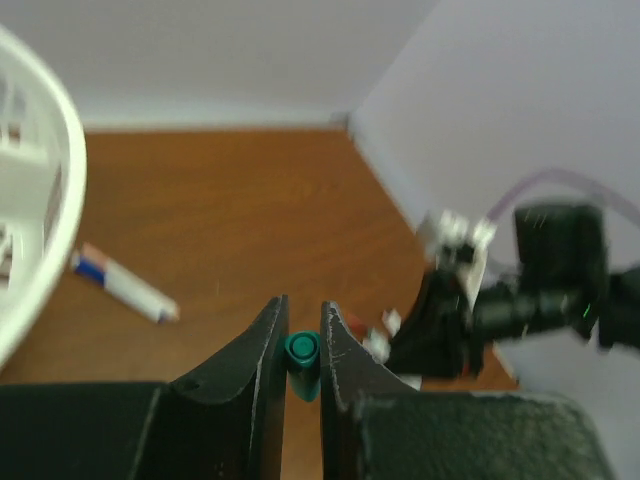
How far does pixel x=307, y=326 lie from the point of view of this shot? No need to be exact.
=> ~53 centimetres
How far does pixel x=151, y=31 lie from the point of view of this shot? No need to be exact.
=> ~47 centimetres
How far does pixel x=125, y=166 lie from the point of view of this shot? No need to be exact.
=> ~51 centimetres
How far does pixel x=322, y=132 lie from the point of view of this shot? No need to be exact.
=> ~82 centimetres
